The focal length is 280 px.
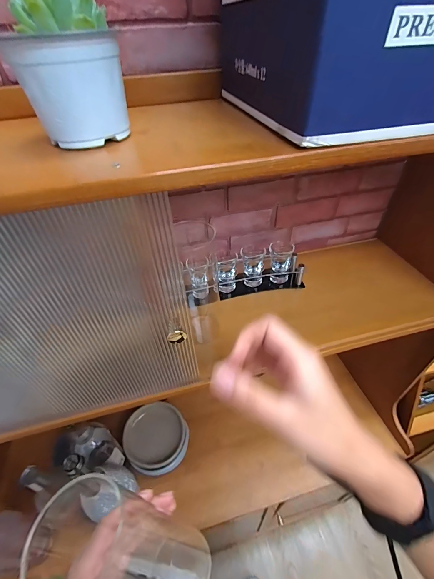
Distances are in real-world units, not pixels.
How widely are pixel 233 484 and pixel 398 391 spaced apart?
443mm

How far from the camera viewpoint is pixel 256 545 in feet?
3.341

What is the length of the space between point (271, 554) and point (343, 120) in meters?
1.361

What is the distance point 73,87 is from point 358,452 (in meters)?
0.314

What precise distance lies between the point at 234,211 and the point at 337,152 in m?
0.308

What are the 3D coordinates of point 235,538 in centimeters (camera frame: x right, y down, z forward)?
(7.0, 95.6, 103.7)

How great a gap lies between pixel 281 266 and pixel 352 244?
8.27 inches

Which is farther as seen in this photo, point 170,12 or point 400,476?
point 170,12

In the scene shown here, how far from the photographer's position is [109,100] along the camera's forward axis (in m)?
0.217

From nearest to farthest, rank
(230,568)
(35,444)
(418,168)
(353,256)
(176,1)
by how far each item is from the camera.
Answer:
(176,1) < (418,168) < (353,256) < (35,444) < (230,568)

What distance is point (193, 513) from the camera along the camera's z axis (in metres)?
0.577

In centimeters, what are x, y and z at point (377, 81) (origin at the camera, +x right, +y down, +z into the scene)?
(10.7, -13.7, 18.7)

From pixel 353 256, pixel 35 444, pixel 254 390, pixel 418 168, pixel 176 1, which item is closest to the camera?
pixel 254 390

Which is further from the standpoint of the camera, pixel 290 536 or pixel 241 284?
pixel 290 536

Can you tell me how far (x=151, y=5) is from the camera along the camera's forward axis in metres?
0.319

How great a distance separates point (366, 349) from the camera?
70.5 centimetres

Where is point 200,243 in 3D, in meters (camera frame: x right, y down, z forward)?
(-0.030, -0.088, 0.536)

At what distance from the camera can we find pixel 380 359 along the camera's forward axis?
2.193 feet

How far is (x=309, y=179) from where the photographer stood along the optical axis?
1.645ft

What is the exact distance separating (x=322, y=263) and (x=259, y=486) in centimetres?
51.5

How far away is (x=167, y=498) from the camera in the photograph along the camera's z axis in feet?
0.843

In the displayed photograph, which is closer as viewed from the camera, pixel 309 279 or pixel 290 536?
pixel 309 279

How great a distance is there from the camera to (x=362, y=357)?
709 millimetres
